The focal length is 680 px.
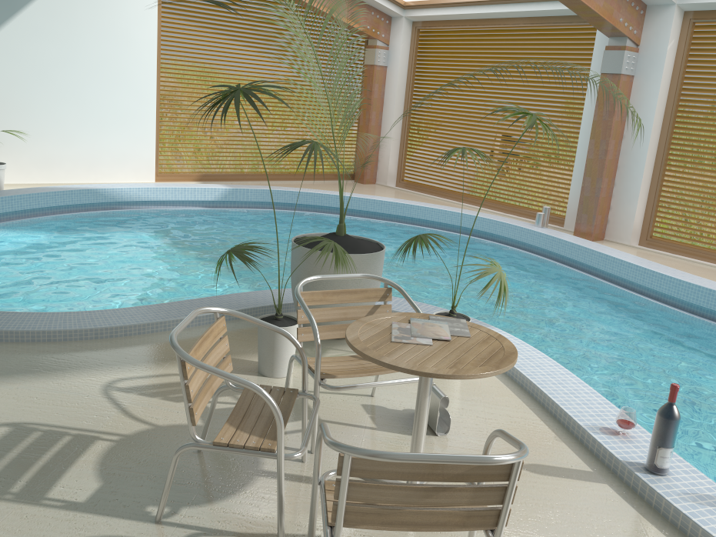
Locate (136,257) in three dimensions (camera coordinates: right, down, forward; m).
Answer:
(-2.41, -0.12, 7.37)

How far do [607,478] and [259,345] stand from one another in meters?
2.00

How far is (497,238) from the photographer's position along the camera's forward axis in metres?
9.98

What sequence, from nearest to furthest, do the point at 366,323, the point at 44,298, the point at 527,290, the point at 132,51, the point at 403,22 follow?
the point at 366,323, the point at 44,298, the point at 527,290, the point at 132,51, the point at 403,22

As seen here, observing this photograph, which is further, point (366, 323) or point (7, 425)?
point (7, 425)

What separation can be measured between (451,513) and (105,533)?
134 cm

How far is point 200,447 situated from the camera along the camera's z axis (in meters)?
2.53

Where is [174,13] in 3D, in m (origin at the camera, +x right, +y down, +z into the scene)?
(-2.90, -4.04, 10.78)

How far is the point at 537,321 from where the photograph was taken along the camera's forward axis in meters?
6.45

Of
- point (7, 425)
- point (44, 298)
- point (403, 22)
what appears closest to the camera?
point (7, 425)

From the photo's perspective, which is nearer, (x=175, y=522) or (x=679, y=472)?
(x=175, y=522)

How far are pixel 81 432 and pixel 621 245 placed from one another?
25.5 ft

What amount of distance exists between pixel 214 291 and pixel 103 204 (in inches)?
163

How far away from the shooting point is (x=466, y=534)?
8.99ft

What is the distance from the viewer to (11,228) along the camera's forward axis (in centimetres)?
812

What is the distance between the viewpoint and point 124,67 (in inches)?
397

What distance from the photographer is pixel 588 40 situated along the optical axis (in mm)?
9942

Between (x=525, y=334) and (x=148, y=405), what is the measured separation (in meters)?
3.58

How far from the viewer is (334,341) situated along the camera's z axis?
15.5ft

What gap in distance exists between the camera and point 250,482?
2.95 metres

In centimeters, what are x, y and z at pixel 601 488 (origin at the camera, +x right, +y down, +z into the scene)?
(113, 102, 317)

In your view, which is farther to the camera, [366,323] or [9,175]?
[9,175]

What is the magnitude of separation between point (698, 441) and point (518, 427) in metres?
1.43
